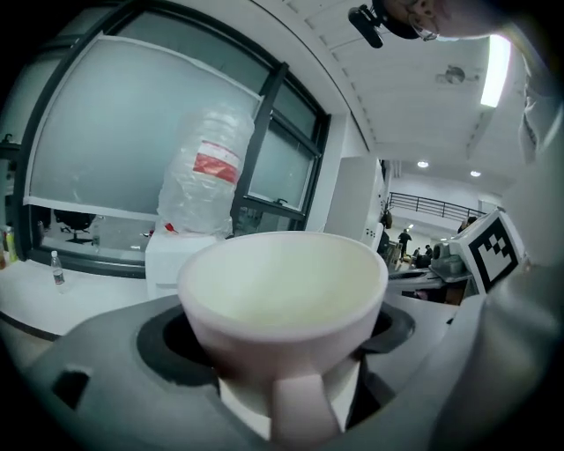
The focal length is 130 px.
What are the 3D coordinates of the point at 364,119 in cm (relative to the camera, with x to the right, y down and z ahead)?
(126.1, -161.3, 150.4)

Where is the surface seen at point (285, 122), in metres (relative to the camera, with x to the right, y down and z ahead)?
(0.043, -0.938, 1.039)

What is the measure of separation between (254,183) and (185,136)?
809mm

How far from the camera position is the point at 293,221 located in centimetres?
165.4

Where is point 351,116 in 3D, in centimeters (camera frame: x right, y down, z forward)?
(94.7, -147.7, 138.3)

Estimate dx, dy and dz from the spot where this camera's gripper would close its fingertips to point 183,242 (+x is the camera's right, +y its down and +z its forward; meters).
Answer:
(-0.306, 0.000, 0.242)

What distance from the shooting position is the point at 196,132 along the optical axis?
30.4cm

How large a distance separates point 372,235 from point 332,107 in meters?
1.715

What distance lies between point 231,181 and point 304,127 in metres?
1.537

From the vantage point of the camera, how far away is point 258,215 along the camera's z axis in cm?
130.8

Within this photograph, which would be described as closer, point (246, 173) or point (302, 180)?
point (246, 173)

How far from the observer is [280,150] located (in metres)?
1.192

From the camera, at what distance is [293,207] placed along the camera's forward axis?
148.5 cm

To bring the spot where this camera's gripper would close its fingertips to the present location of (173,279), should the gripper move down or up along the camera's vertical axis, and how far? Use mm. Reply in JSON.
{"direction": "down", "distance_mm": 104}

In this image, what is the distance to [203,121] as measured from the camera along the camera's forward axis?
299mm

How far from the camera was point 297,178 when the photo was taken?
1.435 m

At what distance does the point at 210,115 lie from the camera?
30.0 centimetres

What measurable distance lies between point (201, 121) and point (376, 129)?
8.608 feet

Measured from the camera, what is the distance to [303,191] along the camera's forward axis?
60.73 inches

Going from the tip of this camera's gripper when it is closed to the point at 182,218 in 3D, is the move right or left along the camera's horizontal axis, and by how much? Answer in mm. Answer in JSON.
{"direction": "left", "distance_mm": 304}

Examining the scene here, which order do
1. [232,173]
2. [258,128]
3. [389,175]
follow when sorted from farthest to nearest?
[389,175], [258,128], [232,173]

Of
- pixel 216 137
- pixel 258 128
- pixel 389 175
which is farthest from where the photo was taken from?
pixel 389 175

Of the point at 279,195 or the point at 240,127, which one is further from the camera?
the point at 279,195

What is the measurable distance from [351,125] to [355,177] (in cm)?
89.8

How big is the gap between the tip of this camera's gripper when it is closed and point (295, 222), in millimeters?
1533

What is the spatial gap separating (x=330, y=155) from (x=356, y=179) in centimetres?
46.7

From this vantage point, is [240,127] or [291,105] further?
[291,105]
